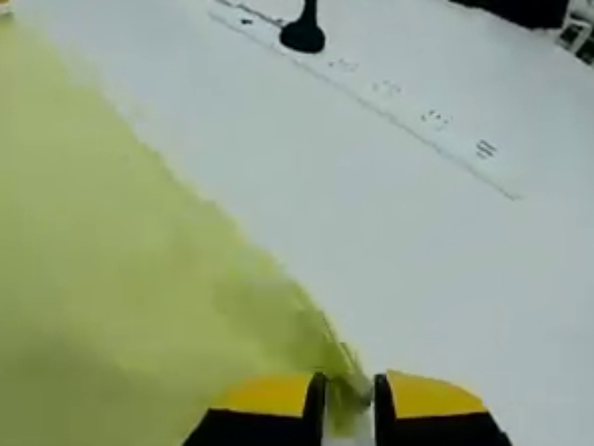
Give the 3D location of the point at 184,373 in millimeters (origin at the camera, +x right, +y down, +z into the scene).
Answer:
(-37, 49, 128)

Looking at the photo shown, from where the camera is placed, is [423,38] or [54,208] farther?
[423,38]

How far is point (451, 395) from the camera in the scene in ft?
0.302

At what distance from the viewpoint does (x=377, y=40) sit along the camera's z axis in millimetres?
370

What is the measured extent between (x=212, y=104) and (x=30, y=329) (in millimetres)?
164

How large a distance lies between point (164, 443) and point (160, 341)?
3.5 centimetres

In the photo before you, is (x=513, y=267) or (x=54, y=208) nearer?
(x=54, y=208)

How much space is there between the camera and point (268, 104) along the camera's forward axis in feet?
0.821

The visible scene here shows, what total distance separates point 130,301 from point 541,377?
170 mm

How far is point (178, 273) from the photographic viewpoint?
0.154 metres

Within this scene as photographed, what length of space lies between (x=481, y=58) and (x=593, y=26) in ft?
7.418

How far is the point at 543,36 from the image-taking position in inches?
25.61

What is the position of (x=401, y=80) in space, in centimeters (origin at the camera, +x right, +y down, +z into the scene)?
(8.3, -11.5, 31.9)

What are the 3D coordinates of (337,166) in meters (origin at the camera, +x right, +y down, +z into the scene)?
(0.022, -0.030, 0.224)

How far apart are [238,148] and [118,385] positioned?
13.5 centimetres

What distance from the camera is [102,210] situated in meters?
0.163

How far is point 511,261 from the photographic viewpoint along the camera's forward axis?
0.660 ft

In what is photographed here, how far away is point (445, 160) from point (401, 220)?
7.4 centimetres

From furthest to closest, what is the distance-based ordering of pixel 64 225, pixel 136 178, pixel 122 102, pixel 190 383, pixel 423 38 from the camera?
pixel 423 38, pixel 122 102, pixel 136 178, pixel 64 225, pixel 190 383

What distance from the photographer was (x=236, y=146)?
0.216 m

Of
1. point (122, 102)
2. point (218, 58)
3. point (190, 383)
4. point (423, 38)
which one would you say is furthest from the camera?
point (423, 38)

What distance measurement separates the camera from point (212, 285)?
0.507 feet

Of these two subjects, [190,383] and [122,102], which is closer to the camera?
[190,383]
